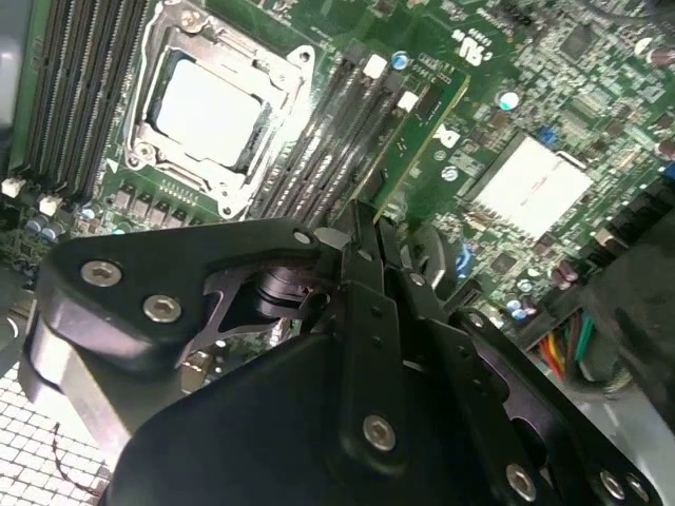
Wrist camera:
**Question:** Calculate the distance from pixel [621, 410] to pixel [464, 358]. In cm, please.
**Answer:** 16.4 cm.

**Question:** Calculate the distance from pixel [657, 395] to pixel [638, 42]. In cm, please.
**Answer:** 15.2 cm.

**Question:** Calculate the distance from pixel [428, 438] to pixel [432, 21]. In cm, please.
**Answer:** 17.5 cm.

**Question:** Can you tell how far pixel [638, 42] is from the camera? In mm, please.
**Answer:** 182 mm.

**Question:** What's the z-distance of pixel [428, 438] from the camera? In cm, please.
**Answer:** 7.4 cm.

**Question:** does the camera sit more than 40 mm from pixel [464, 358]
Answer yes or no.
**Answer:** Yes.

